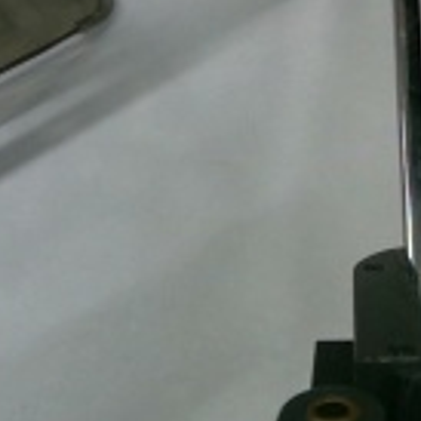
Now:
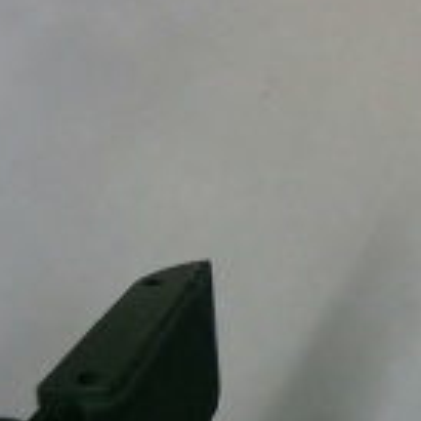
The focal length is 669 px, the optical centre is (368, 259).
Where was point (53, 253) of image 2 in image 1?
[317, 196]
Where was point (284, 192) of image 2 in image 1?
out of view
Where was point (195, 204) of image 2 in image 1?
out of view
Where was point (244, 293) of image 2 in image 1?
out of view
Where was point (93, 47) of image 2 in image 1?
hidden
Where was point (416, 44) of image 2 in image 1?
out of view
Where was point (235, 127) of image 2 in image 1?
out of view
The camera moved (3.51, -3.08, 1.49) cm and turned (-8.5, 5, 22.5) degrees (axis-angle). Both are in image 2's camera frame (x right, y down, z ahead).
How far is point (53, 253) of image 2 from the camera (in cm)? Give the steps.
In image 1: (317, 196)
Lens distortion: small
With the camera's turn undone = (317, 196) rotated by (8.5, -5, -22.5) degrees = (217, 132)
Shift in x = 217 − 53 = 164 px
Pixels from centre = 217 − 368 = -151 px
Depth = (focal length × move right − pixels from centre × move ahead) / shift = (669 × 3.51 − (-151) × 1.49) / 164 = (2348.19 − (-224.99)) / 164 = 2573.18 / 164 = 15.7 cm
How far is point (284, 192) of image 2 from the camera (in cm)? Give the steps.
In image 1: out of view, so can't triangulate
Depth ≈ 16.3 cm
